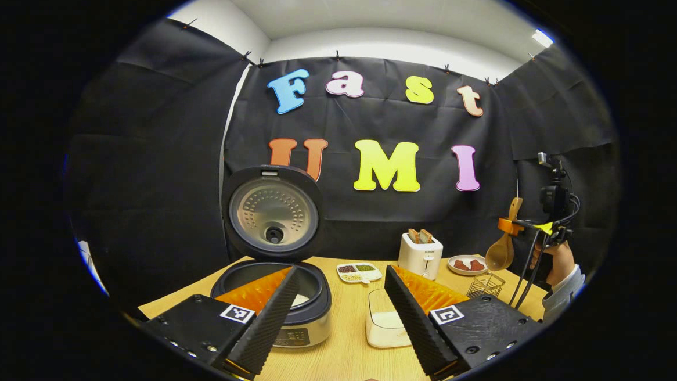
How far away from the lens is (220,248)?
90.1 cm

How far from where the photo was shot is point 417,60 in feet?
2.902

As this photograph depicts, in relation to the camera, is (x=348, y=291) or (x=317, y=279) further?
(x=348, y=291)

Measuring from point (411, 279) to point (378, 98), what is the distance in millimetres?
1006

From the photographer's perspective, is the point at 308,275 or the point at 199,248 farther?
the point at 199,248

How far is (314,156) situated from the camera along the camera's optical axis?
35.78 inches

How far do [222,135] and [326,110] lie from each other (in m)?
0.642

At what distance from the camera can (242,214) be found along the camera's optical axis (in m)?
0.351

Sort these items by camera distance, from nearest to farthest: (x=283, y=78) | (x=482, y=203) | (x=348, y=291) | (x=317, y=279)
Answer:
(x=317, y=279), (x=348, y=291), (x=482, y=203), (x=283, y=78)

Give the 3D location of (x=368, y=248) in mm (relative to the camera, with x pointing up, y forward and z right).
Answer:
(-318, 841, 140)

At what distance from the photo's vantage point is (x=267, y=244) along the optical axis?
0.374m

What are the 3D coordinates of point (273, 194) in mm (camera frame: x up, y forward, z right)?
(-9, 348, -127)

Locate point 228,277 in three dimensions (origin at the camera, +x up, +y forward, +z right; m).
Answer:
(-0.192, 0.277, -0.217)

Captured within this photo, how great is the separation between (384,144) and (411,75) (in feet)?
1.866

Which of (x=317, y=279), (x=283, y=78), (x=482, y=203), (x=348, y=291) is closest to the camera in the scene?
(x=317, y=279)

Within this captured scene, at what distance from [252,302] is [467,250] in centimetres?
100.5

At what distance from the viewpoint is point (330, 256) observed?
2.837 feet

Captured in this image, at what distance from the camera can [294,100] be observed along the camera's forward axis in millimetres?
939

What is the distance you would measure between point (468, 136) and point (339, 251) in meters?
0.961

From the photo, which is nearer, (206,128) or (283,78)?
(206,128)

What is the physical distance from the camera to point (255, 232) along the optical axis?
368 millimetres

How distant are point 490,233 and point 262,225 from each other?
103.4cm

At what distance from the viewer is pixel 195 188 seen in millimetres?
780
